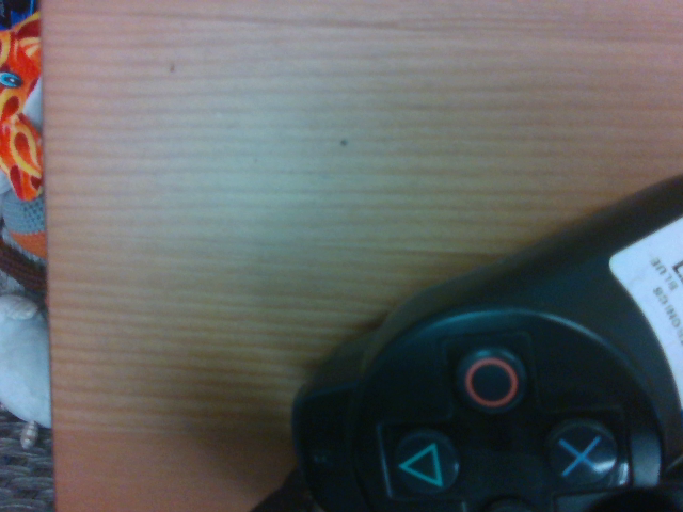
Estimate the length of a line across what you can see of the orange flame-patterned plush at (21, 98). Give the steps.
True span ≈ 12.9 cm
Edges: (21, 22), (21, 198)
Span in pixels = 198 - 22 = 176 px
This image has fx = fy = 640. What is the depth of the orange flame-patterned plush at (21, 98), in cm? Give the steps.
Distance from the camera = focal length * true span / span in pixels = 640 * 12.9 / 176 = 46.9 cm
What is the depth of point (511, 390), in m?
0.09
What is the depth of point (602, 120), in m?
0.13
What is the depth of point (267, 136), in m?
0.13
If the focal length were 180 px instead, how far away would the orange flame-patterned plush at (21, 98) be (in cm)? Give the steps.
Distance from the camera = focal length * true span / span in pixels = 180 * 12.9 / 176 = 13.2 cm
